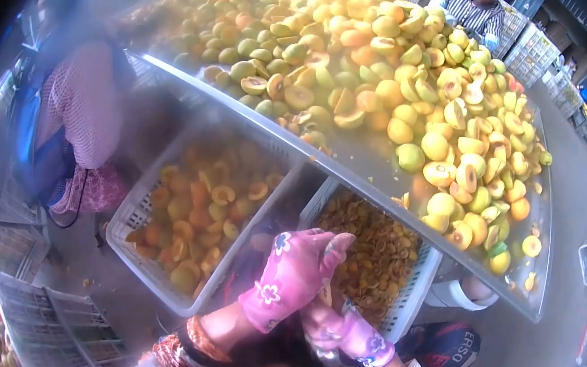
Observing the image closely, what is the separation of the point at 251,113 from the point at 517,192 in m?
0.660

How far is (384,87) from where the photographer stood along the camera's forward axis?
1.571 feet

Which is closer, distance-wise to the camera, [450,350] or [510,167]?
[450,350]

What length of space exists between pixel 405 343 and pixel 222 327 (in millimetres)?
360

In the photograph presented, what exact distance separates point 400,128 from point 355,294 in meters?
0.441

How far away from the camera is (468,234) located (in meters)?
0.355

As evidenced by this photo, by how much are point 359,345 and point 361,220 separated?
0.501 meters

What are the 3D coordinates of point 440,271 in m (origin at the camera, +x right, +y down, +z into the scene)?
(0.366, 0.215, 0.486)

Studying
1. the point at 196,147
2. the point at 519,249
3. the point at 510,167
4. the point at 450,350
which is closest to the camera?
the point at 450,350

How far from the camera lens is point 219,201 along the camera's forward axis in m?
0.615

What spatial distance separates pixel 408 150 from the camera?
0.450 meters

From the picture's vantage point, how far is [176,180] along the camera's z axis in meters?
0.643

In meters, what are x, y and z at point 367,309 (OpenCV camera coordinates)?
(0.193, 0.340, 0.558)

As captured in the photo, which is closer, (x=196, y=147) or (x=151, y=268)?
(x=151, y=268)

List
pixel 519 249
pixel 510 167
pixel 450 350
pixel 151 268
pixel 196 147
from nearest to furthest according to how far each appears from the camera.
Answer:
pixel 450 350 → pixel 519 249 → pixel 510 167 → pixel 151 268 → pixel 196 147

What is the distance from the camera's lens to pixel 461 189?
0.384 metres

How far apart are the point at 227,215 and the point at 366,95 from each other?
462 mm

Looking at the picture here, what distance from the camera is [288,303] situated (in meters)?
0.236

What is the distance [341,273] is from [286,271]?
40.8 centimetres

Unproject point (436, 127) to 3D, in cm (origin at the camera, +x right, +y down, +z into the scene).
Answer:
(30.5, -13.1, 44.4)

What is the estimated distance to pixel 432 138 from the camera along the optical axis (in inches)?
17.34

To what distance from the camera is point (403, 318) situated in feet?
1.487

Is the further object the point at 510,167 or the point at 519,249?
the point at 510,167
